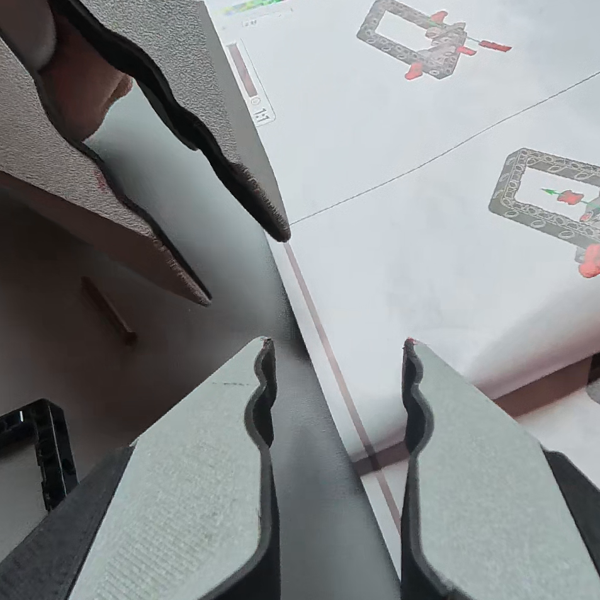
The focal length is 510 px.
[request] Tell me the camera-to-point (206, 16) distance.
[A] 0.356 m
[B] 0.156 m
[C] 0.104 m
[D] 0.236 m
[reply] [B]
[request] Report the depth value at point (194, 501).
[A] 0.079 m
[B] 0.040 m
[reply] [A]
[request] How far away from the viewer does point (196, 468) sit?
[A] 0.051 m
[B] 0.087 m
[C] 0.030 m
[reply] [B]
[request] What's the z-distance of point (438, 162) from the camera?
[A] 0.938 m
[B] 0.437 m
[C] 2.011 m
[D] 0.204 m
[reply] [D]
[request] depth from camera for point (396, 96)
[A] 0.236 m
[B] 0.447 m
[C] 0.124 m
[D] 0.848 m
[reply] [A]
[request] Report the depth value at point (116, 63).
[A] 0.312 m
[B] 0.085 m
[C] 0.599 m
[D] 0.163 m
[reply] [D]
